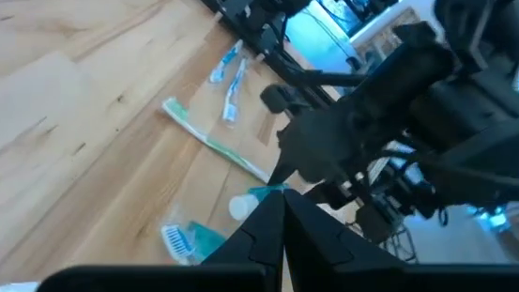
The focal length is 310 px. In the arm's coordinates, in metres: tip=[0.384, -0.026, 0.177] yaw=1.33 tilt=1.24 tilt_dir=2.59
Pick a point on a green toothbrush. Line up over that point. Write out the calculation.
Green toothbrush: pixel (216, 146)
Spot straight below the gripper: below the image
Gap right in the image ≈ 0.073 m
Gap up in the image ≈ 0.203 m
Image right, in the arm's axes = (cos(yaw), sin(yaw)) = (cos(1.33), sin(1.33)) = (0.238, 0.971)
Image up, in the arm's axes = (-sin(yaw), cos(yaw)) = (-0.971, 0.238)
Move = gap right · image right + gap up · image up = 0.073 · (0.238, 0.971) + 0.203 · (-0.971, 0.238) = (-0.180, 0.119) m
New position = tip + move = (0.384, -0.026) + (-0.180, 0.119) = (0.204, 0.093) m
Length of the move = √((-0.180)² + 0.119²) = 0.216 m
Already lined up (within 0.02 m)? 0.216 ≥ 0.02, so no
